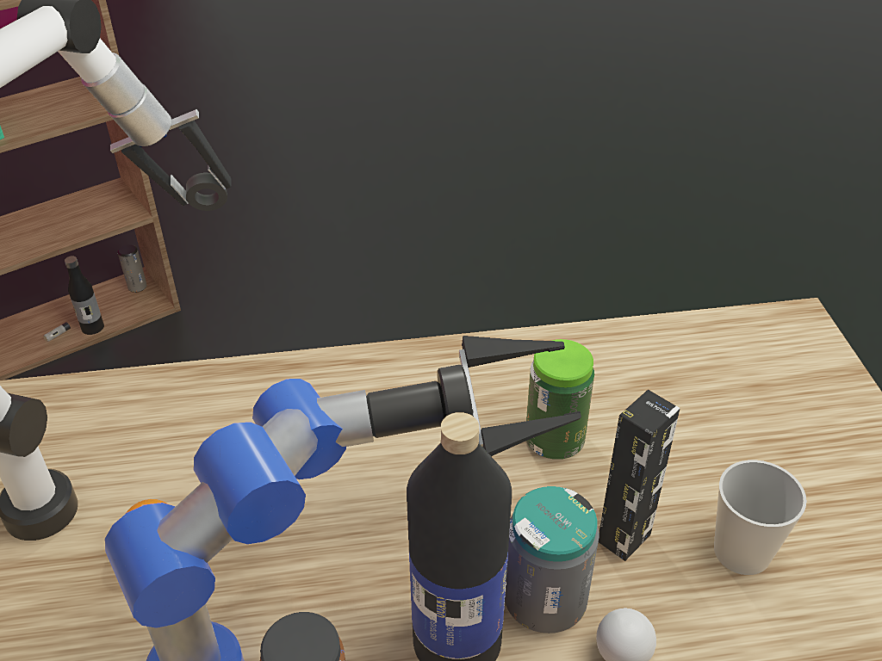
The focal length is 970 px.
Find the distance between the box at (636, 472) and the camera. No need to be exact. Approx. 94 cm.
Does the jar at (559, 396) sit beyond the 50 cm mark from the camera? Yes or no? Yes.
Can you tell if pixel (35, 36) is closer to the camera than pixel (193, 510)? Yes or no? No.
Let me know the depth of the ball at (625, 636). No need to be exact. Approx. 90 cm.
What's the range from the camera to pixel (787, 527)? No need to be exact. Approx. 94 cm.
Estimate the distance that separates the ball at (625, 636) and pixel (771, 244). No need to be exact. Approx. 223 cm.
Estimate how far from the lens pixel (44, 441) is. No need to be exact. Approx. 116 cm.
